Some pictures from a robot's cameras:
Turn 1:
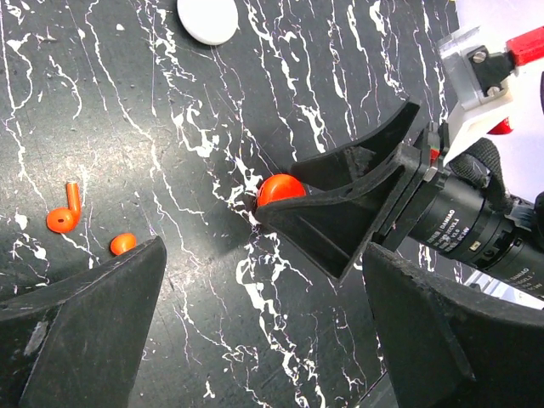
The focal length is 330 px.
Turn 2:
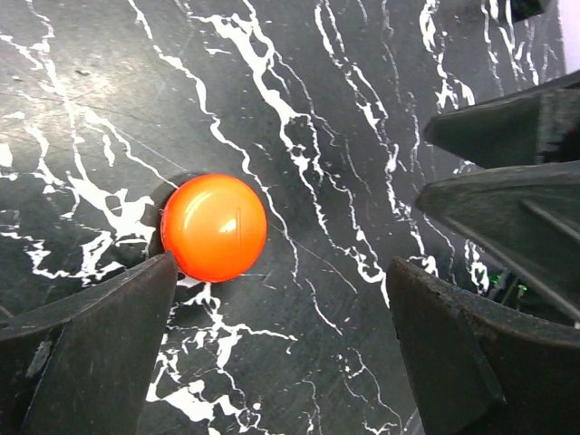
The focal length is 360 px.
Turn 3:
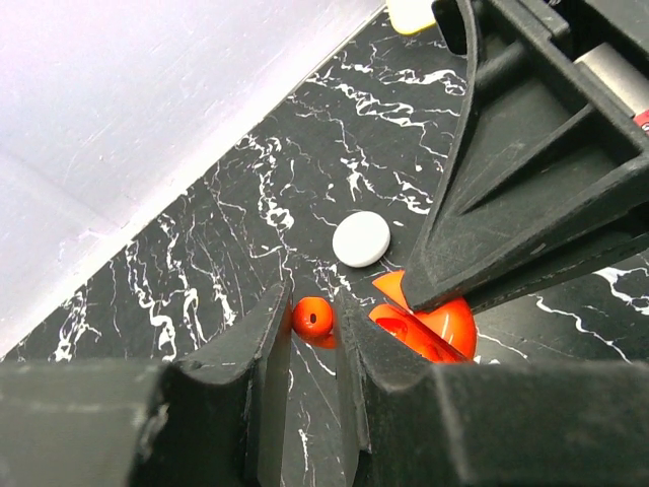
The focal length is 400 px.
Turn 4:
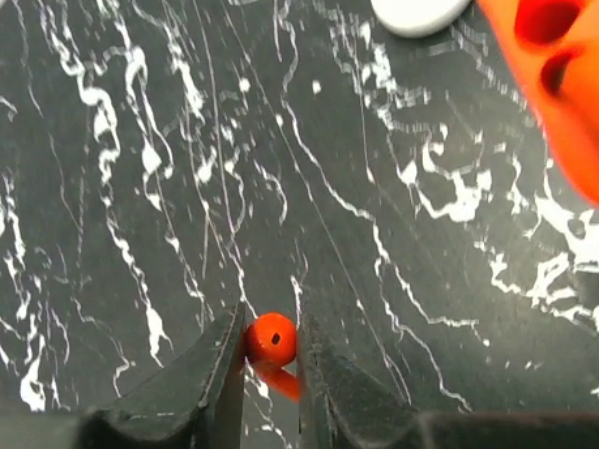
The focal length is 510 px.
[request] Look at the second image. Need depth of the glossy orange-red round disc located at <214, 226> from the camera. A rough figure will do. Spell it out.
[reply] One hundred fifty-three millimetres.
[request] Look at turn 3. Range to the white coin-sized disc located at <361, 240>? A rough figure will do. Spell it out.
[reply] Three hundred thirty-one millimetres.
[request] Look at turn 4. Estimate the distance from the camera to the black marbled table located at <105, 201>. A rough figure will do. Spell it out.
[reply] Three hundred forty-six millimetres.
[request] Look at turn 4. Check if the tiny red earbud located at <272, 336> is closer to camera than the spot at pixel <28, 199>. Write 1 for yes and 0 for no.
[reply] 1
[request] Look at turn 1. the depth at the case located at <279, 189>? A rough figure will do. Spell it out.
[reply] Two hundred eighty-nine millimetres.
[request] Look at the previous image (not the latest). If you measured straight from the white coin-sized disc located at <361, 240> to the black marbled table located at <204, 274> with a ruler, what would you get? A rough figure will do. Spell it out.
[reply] One hundred ninety-two millimetres.
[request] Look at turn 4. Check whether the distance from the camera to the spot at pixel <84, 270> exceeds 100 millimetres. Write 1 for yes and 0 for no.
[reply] 1
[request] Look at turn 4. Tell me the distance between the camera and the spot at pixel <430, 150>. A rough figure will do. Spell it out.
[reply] Two hundred forty-three millimetres.
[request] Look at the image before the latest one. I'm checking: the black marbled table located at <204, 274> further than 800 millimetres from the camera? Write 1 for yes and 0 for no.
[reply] 0
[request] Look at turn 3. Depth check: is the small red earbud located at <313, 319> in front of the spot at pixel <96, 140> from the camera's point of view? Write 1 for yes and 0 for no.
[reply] 1
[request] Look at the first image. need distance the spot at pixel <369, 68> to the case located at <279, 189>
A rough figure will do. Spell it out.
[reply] Two hundred twenty-two millimetres.
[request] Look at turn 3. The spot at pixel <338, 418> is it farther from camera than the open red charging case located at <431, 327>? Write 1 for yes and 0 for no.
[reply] 1
